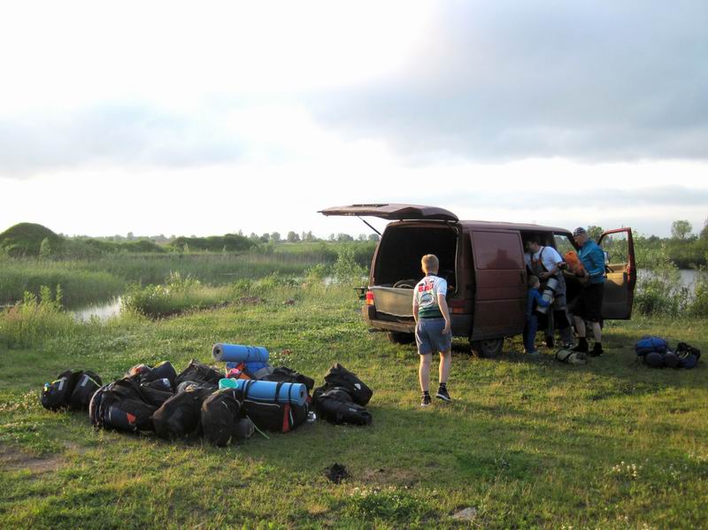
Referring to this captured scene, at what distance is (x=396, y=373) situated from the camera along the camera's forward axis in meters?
7.89

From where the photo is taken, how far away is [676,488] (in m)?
4.20

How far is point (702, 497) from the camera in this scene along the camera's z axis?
405cm

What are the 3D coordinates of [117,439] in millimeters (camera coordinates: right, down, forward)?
(-2050, 1510, 5141)

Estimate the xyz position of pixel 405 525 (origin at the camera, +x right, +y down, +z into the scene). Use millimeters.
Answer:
(324, 1627, 3711)

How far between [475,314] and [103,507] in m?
5.45

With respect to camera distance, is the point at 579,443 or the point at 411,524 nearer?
the point at 411,524

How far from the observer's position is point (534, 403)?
258 inches

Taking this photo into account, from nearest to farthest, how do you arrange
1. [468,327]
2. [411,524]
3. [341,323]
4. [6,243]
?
[411,524] → [468,327] → [341,323] → [6,243]

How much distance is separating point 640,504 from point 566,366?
14.6 ft

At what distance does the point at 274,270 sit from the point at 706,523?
31.8 meters

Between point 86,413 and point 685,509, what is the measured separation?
5.18 metres

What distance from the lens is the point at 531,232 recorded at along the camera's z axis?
9.52 m

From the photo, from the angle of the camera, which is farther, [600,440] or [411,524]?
[600,440]

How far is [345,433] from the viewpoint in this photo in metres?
5.45

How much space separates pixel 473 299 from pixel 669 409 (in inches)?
105

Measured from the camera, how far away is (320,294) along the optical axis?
18.2 meters

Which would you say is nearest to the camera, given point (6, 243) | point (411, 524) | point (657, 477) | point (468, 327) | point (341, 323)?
point (411, 524)

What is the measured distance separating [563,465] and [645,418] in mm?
1790

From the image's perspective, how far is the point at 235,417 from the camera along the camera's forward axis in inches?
203

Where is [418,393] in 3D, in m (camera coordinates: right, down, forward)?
(0.74, 1.49, 6.89)

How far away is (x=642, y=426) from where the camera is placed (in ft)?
18.6

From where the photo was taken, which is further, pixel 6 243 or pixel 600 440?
pixel 6 243
